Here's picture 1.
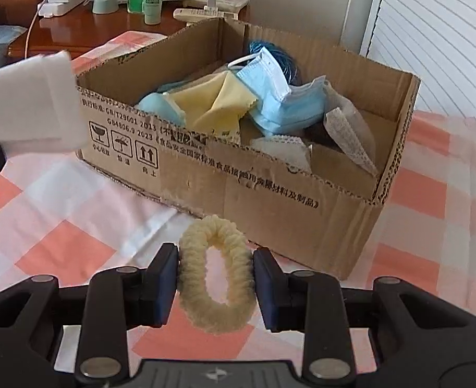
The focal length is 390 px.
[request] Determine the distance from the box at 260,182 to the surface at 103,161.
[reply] 0.145 metres
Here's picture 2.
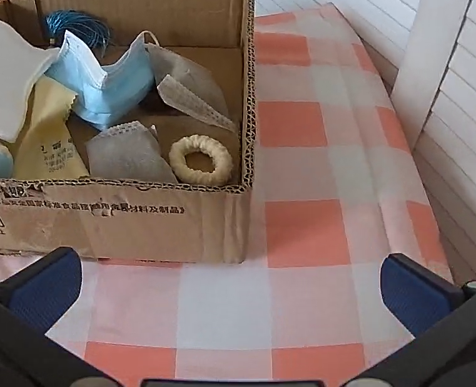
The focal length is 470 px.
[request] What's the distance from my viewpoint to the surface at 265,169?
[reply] 0.360 metres
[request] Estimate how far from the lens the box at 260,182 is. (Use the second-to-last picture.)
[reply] 0.242 metres
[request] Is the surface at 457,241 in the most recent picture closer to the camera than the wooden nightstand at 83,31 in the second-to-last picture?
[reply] yes
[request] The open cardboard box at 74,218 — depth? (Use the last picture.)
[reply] 0.262 metres
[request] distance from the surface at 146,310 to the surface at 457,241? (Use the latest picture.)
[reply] 0.306 metres
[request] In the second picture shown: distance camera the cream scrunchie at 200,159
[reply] 0.341 metres
